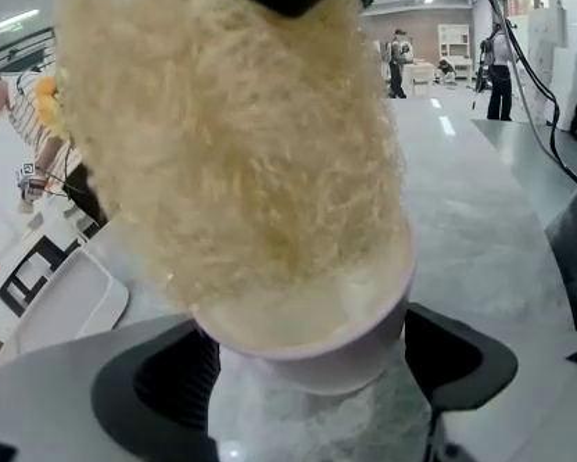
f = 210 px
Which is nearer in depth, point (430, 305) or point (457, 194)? Point (430, 305).
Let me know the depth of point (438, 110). 35.8 cm.
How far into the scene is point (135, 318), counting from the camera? 18.6 cm.
